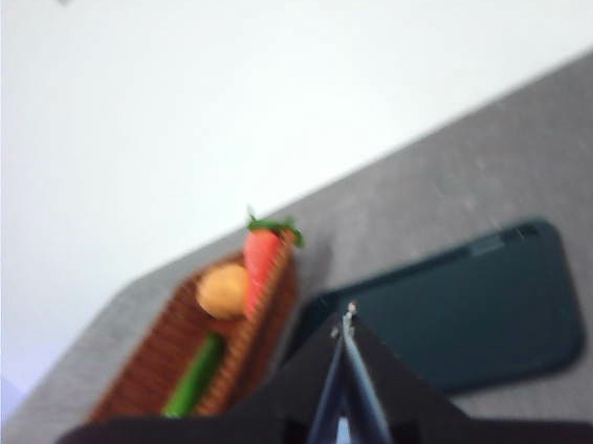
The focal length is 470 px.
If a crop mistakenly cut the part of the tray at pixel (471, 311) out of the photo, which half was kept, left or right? left
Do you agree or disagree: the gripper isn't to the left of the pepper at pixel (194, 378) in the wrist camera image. agree
